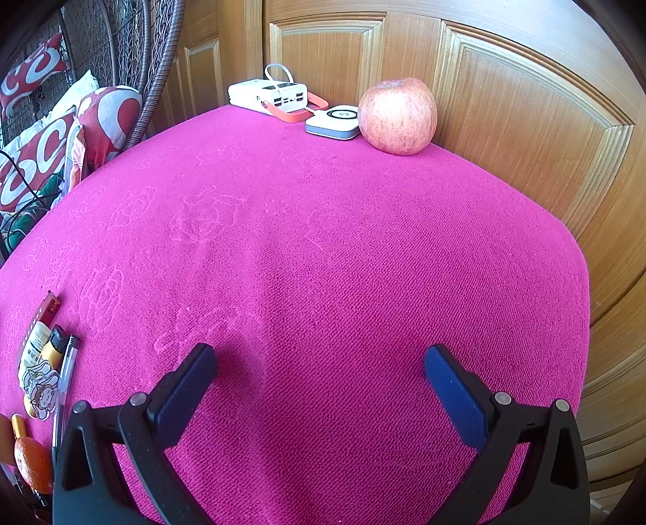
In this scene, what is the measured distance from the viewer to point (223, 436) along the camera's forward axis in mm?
87

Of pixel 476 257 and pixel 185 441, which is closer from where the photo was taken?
pixel 185 441

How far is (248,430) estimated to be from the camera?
91 mm

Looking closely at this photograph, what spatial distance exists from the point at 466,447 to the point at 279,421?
90mm

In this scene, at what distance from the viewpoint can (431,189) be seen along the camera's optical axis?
190 mm

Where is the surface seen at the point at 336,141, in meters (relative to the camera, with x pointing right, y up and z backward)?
(0.018, 0.143, -0.242)

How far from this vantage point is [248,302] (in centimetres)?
12.9

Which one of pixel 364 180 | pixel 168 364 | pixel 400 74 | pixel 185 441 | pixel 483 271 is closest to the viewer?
pixel 185 441

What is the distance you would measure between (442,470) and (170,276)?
18.5 cm

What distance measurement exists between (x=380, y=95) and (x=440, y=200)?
0.375 feet

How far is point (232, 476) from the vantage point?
0.08 metres

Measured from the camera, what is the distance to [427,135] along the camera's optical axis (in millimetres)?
200

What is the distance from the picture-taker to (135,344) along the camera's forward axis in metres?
0.11

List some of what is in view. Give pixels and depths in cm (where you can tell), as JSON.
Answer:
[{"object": "wooden door", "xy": [525, 121]}, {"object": "apple", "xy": [397, 116], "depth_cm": 18.5}, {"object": "white power bank", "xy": [267, 95], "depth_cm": 27.6}, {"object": "small white box", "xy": [334, 122], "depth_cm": 24.2}]

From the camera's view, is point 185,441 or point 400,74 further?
point 400,74

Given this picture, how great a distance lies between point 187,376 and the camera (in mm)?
78

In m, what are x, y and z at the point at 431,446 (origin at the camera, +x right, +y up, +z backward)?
(0.051, -0.079, -0.085)

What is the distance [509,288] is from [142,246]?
0.27m
